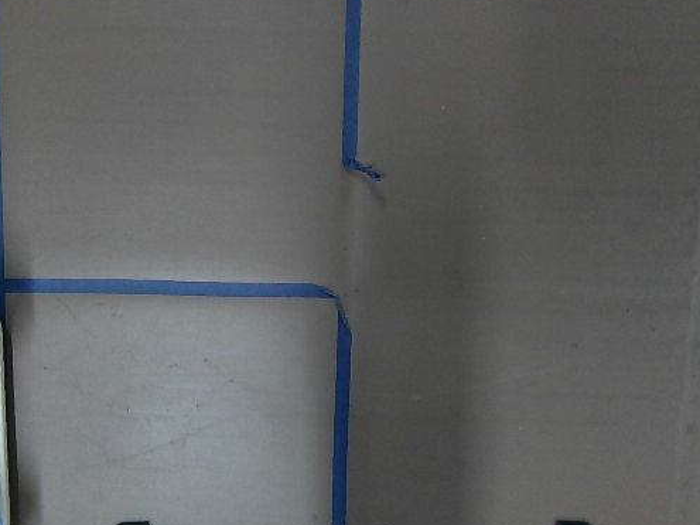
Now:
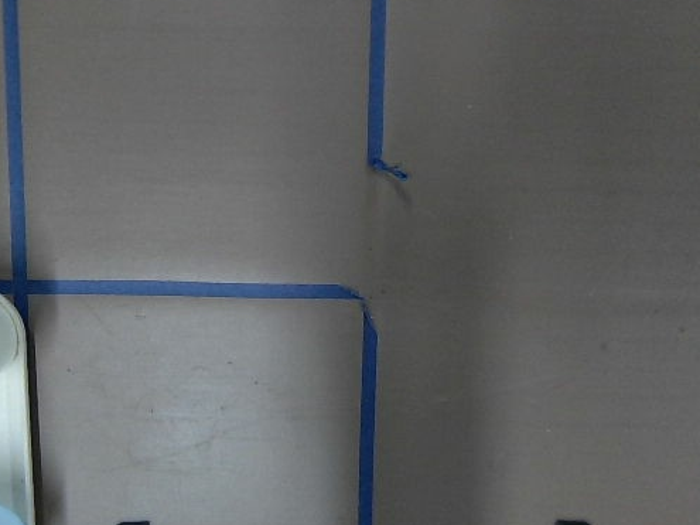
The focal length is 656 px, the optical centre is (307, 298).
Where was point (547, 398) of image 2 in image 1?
[520, 396]
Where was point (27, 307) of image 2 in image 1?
[4, 306]
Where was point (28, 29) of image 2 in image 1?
[7, 29]
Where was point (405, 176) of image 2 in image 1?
[378, 176]
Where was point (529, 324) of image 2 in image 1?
[501, 323]
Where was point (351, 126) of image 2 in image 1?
[325, 127]
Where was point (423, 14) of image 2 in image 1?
[396, 17]
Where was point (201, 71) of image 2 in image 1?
[177, 72]
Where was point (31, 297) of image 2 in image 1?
[8, 296]
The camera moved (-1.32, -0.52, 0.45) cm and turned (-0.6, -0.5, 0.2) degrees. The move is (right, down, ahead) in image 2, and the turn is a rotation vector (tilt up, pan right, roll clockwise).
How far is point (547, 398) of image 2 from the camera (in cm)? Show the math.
Same point in image 1: (520, 396)
Lens distortion: small
With the camera's turn undone = (520, 396) rotated by (0.6, 0.5, -0.2) degrees = (526, 389)
Shift in x = 526 - 547 = -21 px
Pixels from centre = 526 - 307 = 219 px
Depth = (focal length · move right - pixels from centre · move ahead) / shift = (656 · (-1.32) - 219 · 0.45) / (-21) = (-865.92 - 98.55) / (-21) = -964.47 / (-21) = 45.9 cm
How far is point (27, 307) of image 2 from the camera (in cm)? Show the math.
Same point in image 1: (4, 306)
Lens distortion: small
With the camera's turn undone = (4, 306) rotated by (0.6, 0.5, -0.2) degrees = (11, 300)
Shift in x = 11 - 27 = -16 px
Pixels from centre = 11 - 307 = -296 px
Depth = (focal length · move right - pixels from centre · move ahead) / shift = (656 · (-1.32) - (-296) · 0.45) / (-16) = (-865.92 - (-133.2)) / (-16) = -732.72 / (-16) = 45.8 cm
